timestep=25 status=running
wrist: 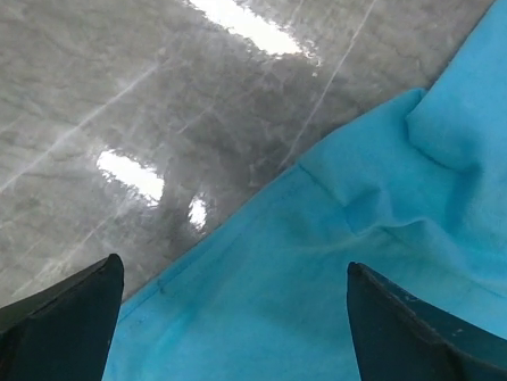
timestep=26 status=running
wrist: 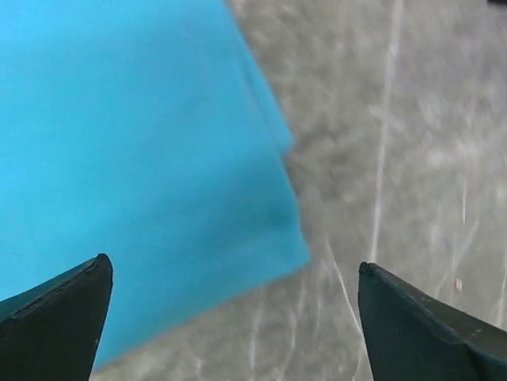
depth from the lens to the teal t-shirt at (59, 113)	235 millimetres
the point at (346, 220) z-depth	307 millimetres
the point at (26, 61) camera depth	231 millimetres
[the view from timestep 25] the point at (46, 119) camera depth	174 millimetres
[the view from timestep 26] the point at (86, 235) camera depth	237 millimetres
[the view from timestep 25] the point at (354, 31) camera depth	163 millimetres
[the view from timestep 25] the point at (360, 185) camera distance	167 millimetres
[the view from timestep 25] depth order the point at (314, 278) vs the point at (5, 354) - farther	The point at (314, 278)
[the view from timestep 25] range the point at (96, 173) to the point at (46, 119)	27 millimetres
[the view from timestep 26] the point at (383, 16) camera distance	308 millimetres
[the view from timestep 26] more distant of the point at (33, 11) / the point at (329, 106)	The point at (329, 106)
